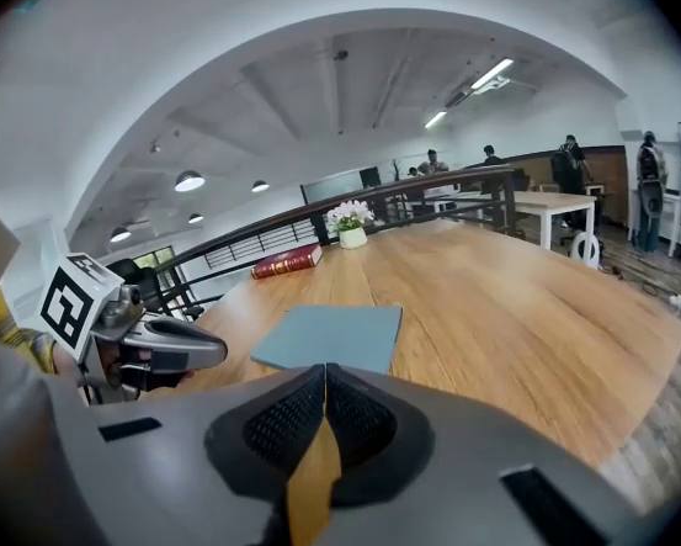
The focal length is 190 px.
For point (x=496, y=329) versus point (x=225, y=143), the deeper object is point (x=225, y=143).
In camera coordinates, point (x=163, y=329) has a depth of 15.6 cm.
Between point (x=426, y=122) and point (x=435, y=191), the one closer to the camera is point (x=435, y=191).
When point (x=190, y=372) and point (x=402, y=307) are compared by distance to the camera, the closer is point (x=190, y=372).
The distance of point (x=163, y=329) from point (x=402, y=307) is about 33.2 cm.
